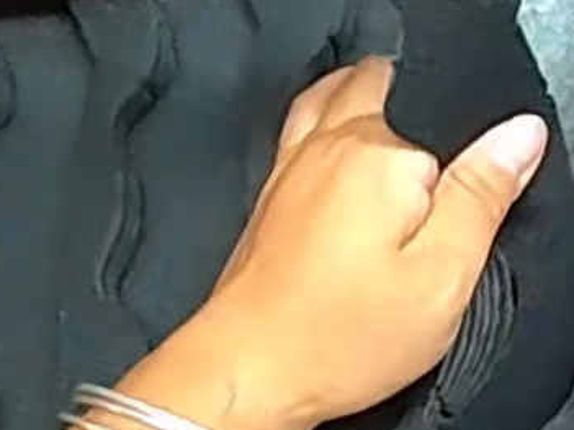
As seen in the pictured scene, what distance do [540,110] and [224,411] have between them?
0.124 metres

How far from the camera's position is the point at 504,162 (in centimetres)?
33.4

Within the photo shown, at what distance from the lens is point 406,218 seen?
1.045 ft

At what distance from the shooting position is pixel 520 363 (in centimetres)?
36.1

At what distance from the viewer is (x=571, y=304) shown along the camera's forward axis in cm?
35.7

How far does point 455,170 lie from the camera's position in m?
0.333

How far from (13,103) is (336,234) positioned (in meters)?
0.161

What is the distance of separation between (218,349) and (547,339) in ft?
0.351

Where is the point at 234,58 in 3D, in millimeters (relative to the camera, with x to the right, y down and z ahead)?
(-18, -56, 423)

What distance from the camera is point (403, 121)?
313 millimetres

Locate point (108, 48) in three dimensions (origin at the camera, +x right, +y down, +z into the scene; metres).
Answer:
(-0.061, -0.058, 0.419)

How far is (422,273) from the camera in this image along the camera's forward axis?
0.319 metres

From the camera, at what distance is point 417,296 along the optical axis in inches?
12.53

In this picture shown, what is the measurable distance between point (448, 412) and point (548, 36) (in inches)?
5.81

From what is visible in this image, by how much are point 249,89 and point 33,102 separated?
78mm

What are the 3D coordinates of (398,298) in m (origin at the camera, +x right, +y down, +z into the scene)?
(0.031, 0.023, 0.317)

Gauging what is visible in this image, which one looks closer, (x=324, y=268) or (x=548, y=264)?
(x=324, y=268)

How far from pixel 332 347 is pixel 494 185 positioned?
6.7 centimetres

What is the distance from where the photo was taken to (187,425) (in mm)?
316
